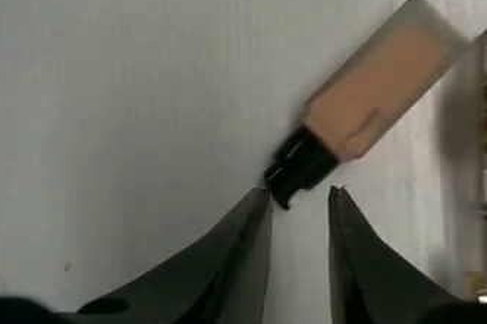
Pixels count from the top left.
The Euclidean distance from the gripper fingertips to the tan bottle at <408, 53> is 10.1 cm.
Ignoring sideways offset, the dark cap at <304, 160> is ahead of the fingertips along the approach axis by 5.8 cm.
